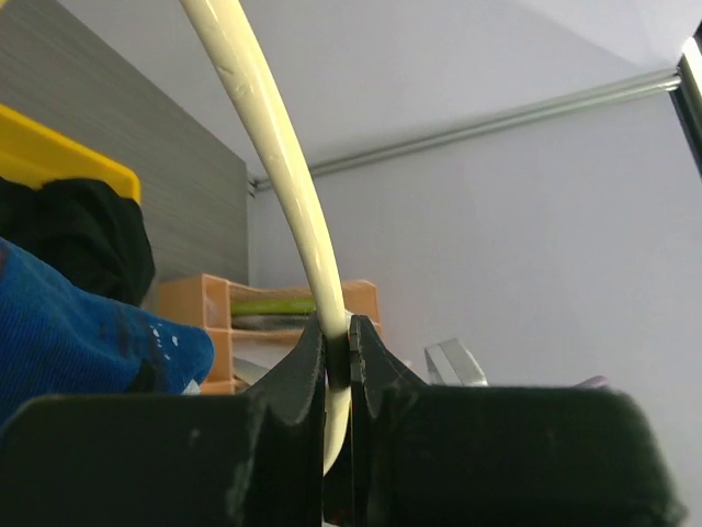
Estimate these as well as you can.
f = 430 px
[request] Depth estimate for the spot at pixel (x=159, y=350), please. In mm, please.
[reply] 137
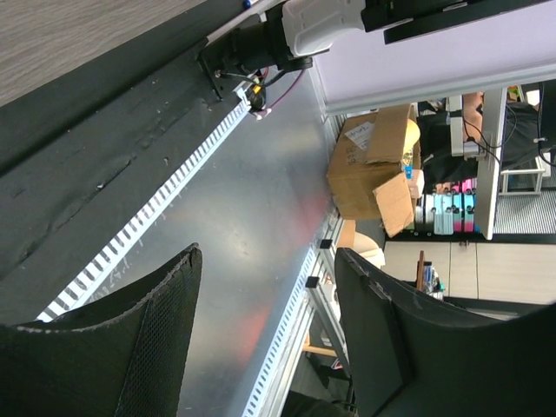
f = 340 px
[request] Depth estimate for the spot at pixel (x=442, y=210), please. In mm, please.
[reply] 5040
